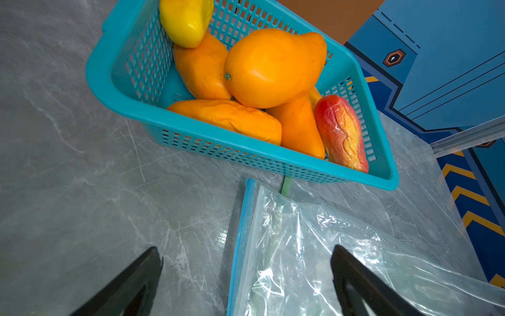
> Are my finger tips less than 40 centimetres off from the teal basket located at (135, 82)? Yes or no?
Yes
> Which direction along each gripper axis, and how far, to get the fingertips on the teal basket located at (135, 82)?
Left: 10.5 centimetres, up: 7.0 centimetres, forward: 11.5 centimetres
